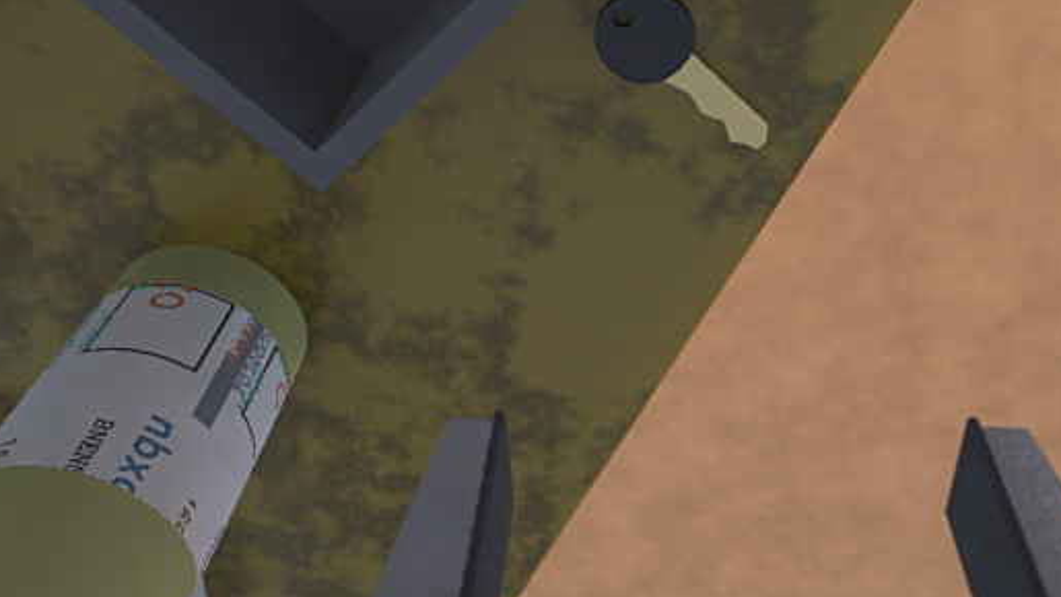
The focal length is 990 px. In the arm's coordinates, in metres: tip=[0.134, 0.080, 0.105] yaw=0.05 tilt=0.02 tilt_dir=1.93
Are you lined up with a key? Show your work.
Key: at (670, 56)
Spot straight below the gripper: (700, 90)
Offset right in the picture: about -0.007 m
Offset up in the picture: about 0.008 m
Picture right, in the arm's axes = (cos(yaw), sin(yaw)) = (cos(0.05), sin(0.05)) = (0.999, 0.050)
Picture up, in the arm's axes = (-sin(yaw), cos(yaw)) = (-0.050, 0.999)
Move = offset right * picture right + offset up * picture up = -0.007 * (0.999, 0.050) + 0.008 * (-0.050, 0.999) = (-0.007, 0.008) m
New position = tip + move = (0.134, 0.080) + (-0.007, 0.008) = (0.127, 0.088) m
Length of the move = sqrt((-0.007)^2 + 0.008^2) = 0.011 m
Lined up (within 0.02 m)? 0.011 < 0.02, so yes
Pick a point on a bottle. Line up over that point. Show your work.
Bottle: at (126, 464)
Spot straight below the gripper: (700, 90)
Offset right in the picture: about -0.105 m
Offset up in the picture: about -0.047 m
Picture right, in the arm's axes = (cos(yaw), sin(yaw)) = (cos(0.05), sin(0.05)) = (0.999, 0.050)
Picture up, in the arm's axes = (-sin(yaw), cos(yaw)) = (-0.050, 0.999)
Move = offset right * picture right + offset up * picture up = -0.105 * (0.999, 0.050) + (-0.047) * (-0.050, 0.999) = (-0.103, -0.052) m
New position = tip + move = (0.134, 0.080) + (-0.103, -0.052) = (0.031, 0.028) m
Length of the move = sqrt((-0.103)^2 + (-0.052)^2) = 0.115 m
Lined up already (within 0.02 m)? 0.115 >= 0.02, so no
